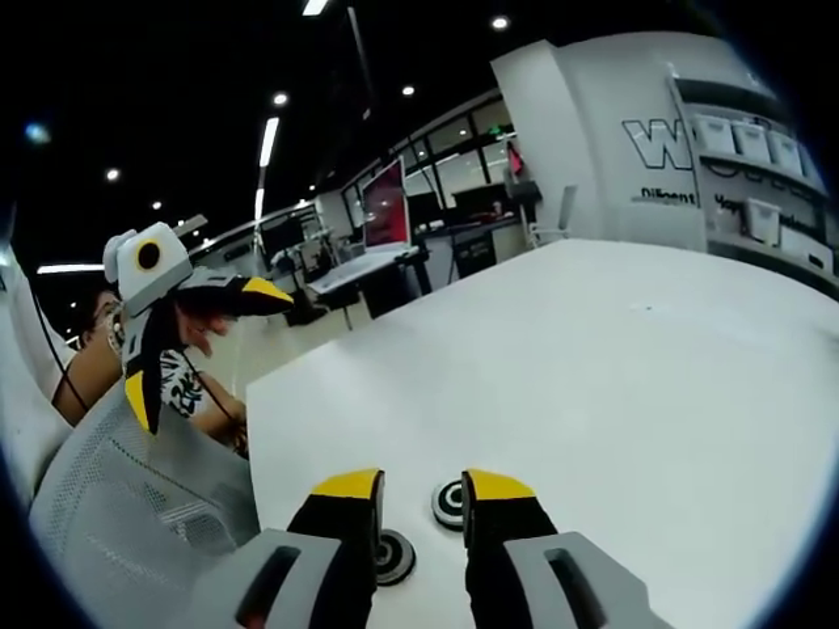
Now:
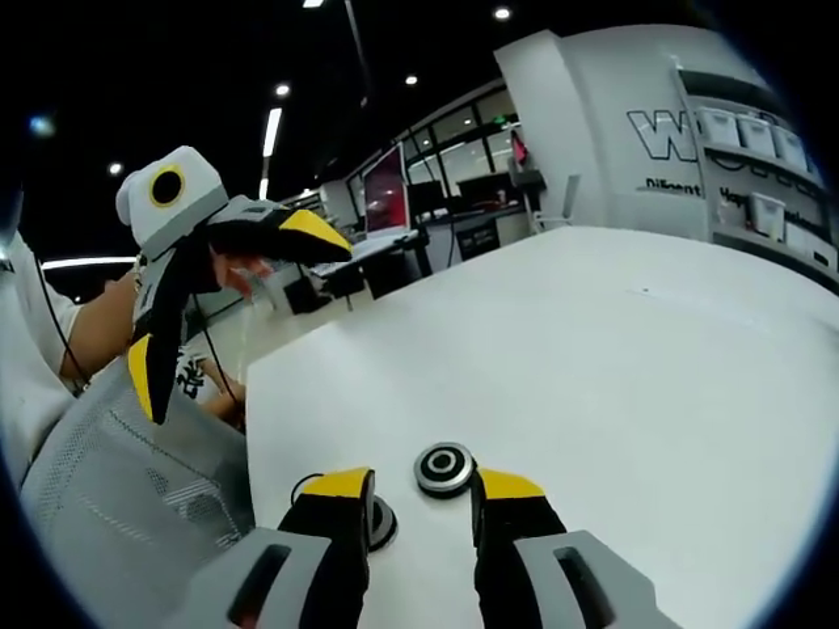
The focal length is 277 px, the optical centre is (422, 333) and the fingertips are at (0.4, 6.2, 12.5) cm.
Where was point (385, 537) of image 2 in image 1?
[406, 572]
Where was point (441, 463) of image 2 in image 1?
[458, 497]
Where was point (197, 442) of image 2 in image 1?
[195, 464]
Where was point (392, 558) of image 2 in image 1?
[412, 590]
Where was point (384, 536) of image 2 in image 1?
[405, 571]
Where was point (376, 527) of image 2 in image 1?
[397, 564]
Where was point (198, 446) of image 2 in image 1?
[196, 467]
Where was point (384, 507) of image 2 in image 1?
[403, 542]
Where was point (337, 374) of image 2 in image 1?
[339, 398]
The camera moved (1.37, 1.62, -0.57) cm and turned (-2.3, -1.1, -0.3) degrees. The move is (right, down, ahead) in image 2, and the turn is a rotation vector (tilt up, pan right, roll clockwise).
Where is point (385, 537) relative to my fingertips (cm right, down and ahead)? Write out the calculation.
In image 1: (406, 572)
Lens distortion: too large to triangulate
Depth: about 14.0 cm
Right of the camera: about -2.4 cm
Down from the camera: about 12.9 cm
Offset = (right, down, depth) - fingertips = (-2.4, 12.9, 14.0) - (0.4, 6.2, 12.5) = (-2.8, 6.7, 1.5) cm
Would the fingertips close on that exact spot? no
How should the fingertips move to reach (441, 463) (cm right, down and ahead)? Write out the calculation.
In image 1: (458, 497)
Lens distortion: too large to triangulate
Depth: about 17.7 cm
Right of the camera: about 1.3 cm
Down from the camera: about 9.0 cm
Offset = (right, down, depth) - fingertips = (1.3, 9.0, 17.7) - (0.4, 6.2, 12.5) = (0.9, 2.8, 5.2) cm
Would the fingertips close on that exact spot? no
